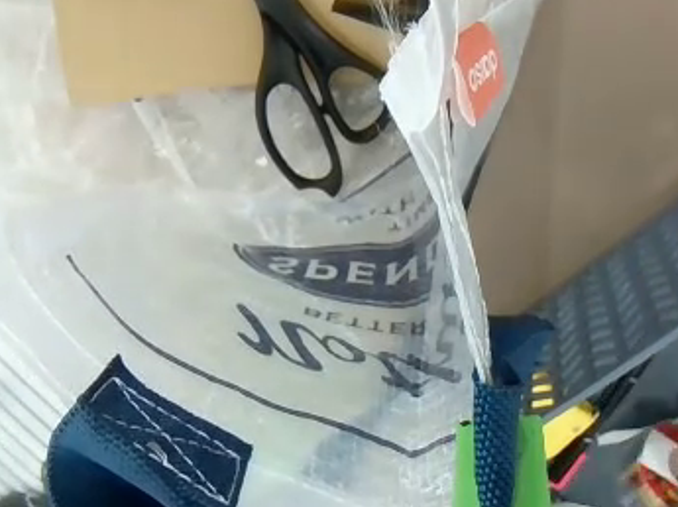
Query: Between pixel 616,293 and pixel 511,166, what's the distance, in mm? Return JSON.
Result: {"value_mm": 93}
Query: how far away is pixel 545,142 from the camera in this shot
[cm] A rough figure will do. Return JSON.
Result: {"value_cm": 37}
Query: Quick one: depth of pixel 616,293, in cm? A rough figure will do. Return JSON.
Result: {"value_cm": 33}
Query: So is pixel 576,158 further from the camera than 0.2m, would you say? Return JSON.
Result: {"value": true}
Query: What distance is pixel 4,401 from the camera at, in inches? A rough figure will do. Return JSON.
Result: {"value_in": 29}
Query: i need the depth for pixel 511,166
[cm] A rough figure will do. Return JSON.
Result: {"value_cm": 38}
